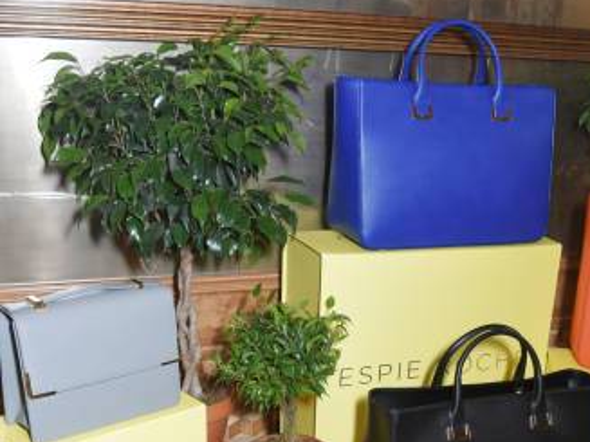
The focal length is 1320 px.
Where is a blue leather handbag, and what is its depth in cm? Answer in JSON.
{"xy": [441, 156], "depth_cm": 213.2}
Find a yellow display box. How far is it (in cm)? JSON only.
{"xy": [412, 320], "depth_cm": 221.5}
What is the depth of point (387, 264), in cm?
215.8
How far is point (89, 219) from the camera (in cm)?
221.5
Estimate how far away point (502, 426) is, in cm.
198.9
